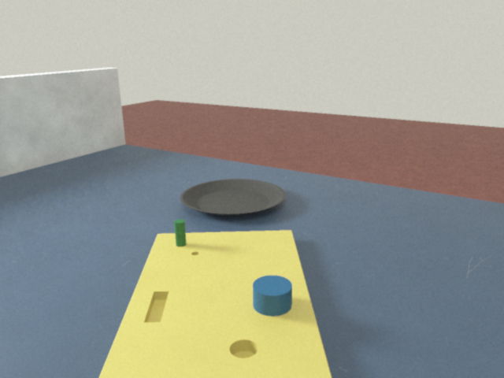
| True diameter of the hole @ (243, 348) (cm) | 1.8 centimeters |
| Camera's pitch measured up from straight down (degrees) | 71 deg |
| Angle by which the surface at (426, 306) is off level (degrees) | 0 deg |
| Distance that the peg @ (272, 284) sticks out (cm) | 1.7 centimeters |
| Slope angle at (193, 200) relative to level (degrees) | 25 deg |
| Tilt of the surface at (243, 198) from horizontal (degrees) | 0 deg |
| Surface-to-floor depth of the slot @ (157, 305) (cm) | 0.7 centimeters |
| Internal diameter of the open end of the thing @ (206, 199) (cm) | 12.5 centimeters |
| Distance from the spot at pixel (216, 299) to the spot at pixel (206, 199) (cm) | 24.6 centimeters |
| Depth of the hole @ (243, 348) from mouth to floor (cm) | 0.9 centimeters |
